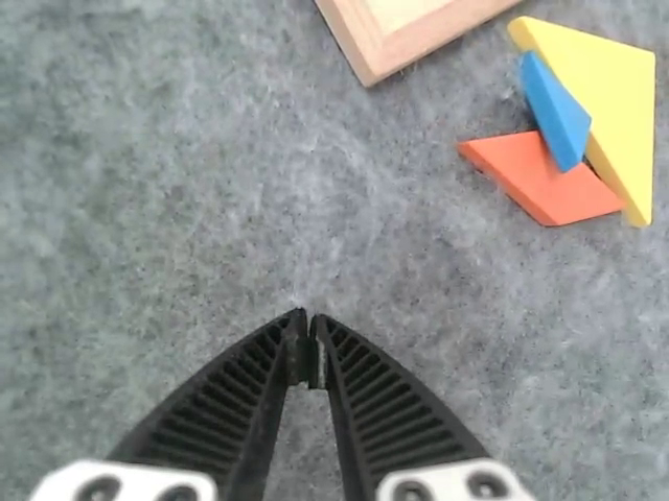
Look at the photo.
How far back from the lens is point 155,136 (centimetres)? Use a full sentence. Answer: The distance from the camera to point 155,136 is 13 centimetres.
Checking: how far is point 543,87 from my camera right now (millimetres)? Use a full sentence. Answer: The distance from the camera to point 543,87 is 162 millimetres.
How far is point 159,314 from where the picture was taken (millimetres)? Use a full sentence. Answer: Point 159,314 lies at roughly 126 millimetres from the camera.
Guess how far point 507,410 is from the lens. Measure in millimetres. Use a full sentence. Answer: Point 507,410 sits 167 millimetres from the camera.
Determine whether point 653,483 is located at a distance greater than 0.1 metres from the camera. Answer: yep
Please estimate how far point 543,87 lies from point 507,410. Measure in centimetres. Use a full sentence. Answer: The distance from point 543,87 to point 507,410 is 11 centimetres.
